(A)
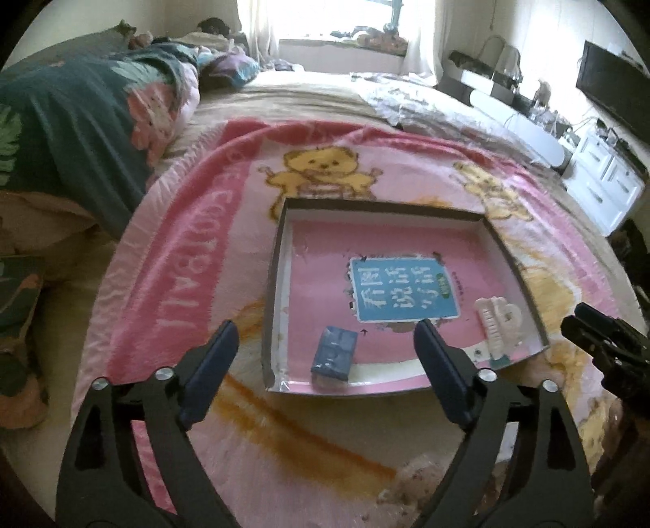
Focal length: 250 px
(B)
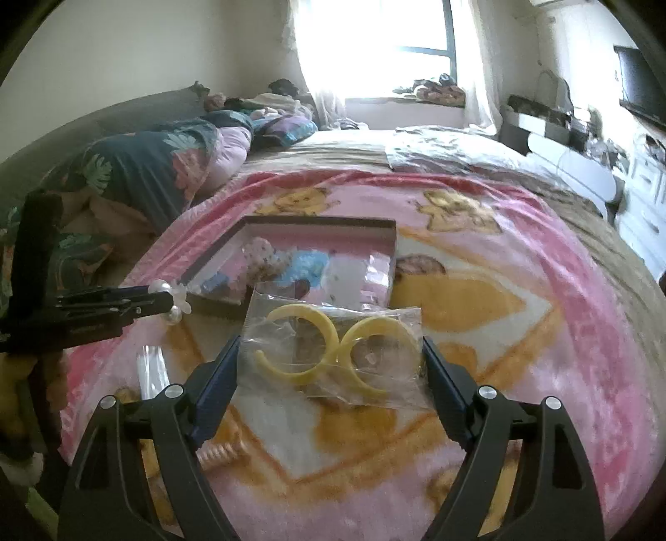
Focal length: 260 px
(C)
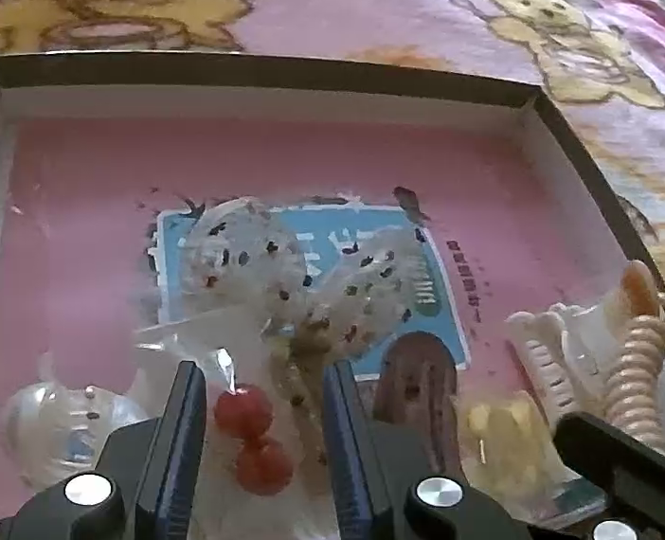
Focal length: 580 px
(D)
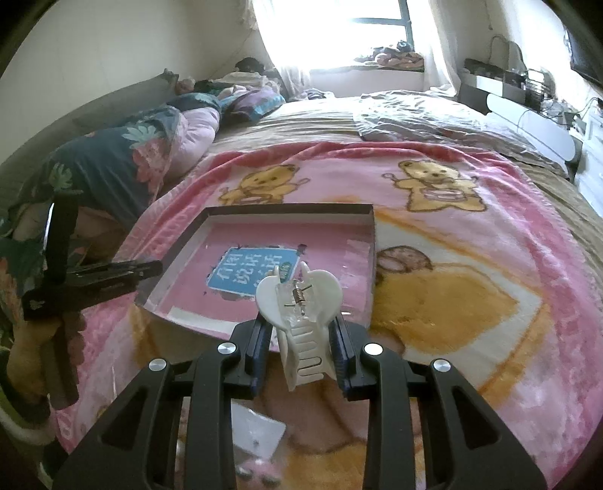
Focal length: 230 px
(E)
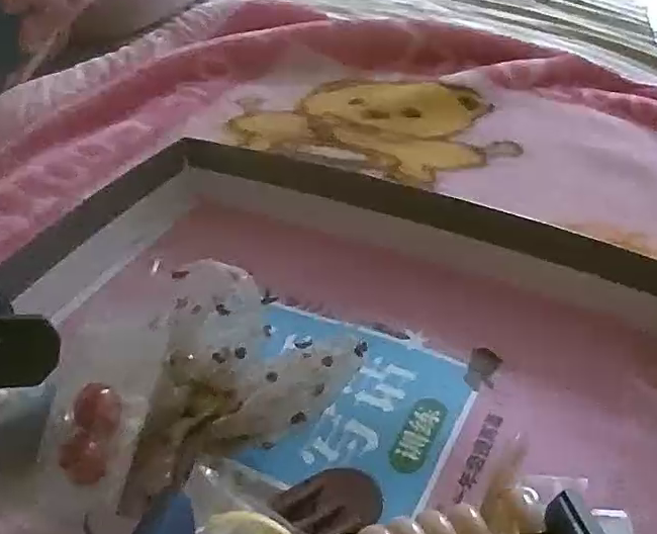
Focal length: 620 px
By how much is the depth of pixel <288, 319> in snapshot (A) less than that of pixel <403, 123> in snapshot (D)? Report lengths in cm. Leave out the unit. 40.0
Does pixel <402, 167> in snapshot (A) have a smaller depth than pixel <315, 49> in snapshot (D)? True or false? true
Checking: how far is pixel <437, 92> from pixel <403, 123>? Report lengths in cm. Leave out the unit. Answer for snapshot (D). 190.9
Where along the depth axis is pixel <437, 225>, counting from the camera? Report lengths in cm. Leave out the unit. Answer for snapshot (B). 45.8
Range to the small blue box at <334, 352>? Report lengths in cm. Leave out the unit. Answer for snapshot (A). 19.1
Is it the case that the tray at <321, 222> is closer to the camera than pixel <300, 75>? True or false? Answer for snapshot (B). true
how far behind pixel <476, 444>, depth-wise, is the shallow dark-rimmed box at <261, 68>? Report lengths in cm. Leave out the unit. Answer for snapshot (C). 9.7
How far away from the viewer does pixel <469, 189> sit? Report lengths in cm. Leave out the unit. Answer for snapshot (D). 35.8
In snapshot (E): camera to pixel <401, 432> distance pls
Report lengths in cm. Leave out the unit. 22.0
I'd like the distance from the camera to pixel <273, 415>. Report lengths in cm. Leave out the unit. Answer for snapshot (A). 17.8
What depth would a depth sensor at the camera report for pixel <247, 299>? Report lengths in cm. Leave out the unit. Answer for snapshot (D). 28.0
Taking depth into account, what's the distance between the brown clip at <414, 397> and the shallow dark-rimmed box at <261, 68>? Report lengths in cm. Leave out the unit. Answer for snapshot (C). 16.9
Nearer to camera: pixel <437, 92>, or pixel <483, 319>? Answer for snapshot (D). pixel <483, 319>
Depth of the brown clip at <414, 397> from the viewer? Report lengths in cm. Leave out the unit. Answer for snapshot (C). 21.6
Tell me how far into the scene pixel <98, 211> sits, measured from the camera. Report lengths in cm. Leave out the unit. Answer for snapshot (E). 30.4
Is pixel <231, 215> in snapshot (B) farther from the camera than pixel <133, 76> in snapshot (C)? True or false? true
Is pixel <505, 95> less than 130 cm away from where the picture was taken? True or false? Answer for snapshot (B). false
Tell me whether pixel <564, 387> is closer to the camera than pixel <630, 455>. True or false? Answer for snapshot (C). false
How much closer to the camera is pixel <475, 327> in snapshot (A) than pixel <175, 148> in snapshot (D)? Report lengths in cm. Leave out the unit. 28.7
